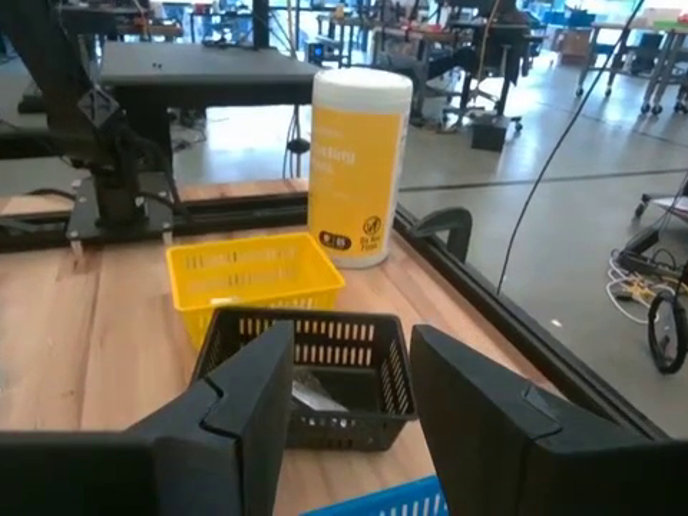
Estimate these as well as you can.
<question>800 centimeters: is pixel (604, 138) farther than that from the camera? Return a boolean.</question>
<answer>False</answer>
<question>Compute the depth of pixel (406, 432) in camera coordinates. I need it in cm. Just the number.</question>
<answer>35.8</answer>
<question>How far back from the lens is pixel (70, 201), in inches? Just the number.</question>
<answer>25.7</answer>
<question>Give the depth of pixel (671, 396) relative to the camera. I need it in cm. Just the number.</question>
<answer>163.4</answer>
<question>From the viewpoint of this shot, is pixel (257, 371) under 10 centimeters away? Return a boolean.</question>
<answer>True</answer>
